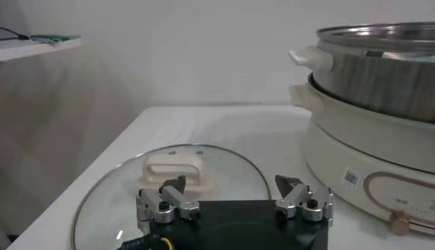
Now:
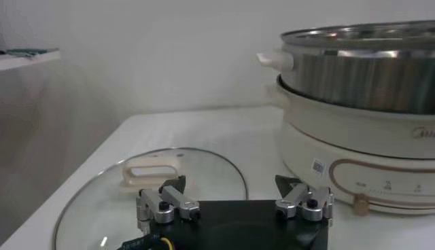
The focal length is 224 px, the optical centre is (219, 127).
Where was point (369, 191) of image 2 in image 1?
[410, 209]
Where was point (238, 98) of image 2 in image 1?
[259, 95]
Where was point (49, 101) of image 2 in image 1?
[68, 88]
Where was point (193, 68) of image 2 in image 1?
[214, 62]
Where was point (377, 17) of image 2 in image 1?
[419, 14]
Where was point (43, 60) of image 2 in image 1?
[65, 47]
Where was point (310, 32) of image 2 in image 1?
[346, 29]
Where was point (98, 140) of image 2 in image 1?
[115, 130]
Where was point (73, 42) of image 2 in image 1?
[94, 30]
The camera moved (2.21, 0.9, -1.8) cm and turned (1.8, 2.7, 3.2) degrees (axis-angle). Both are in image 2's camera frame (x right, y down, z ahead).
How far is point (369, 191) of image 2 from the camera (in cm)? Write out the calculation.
Match in image 1: (410, 209)
Lens distortion: small
Corrected for the turn = (410, 209) rotated by (-1.8, -2.7, -3.2) degrees = (399, 203)
Parallax in x = 399 - 369 = 30 px
Pixels from centre = 399 - 219 = 180 px
Depth = (focal length · move right - pixels from centre · move ahead) / parallax = (224 · 2.21 - 180 · (-1.8)) / 30 = (495.04 - (-324)) / 30 = 819.04 / 30 = 27.3 cm
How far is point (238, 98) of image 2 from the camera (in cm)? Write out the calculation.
Match in image 1: (259, 95)
Lens distortion: small
Corrected for the turn = (259, 95) rotated by (-1.8, -2.7, -3.2) degrees = (246, 100)
Parallax in x = 246 - 238 = 8 px, too small to triangulate
Estimated depth ≈ 67.6 cm
